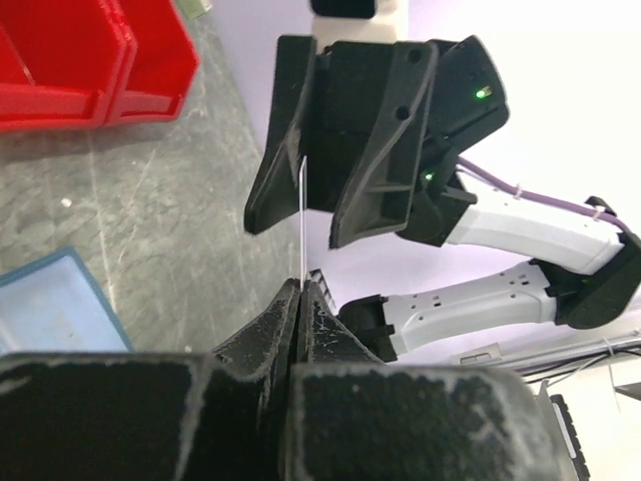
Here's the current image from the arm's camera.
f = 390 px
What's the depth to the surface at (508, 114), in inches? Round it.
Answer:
11in
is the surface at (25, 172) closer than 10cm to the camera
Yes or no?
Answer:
No
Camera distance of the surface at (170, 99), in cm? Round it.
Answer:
38cm
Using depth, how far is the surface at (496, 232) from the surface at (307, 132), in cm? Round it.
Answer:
24cm
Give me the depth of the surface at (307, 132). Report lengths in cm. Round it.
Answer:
22cm
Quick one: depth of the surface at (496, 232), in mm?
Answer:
369mm
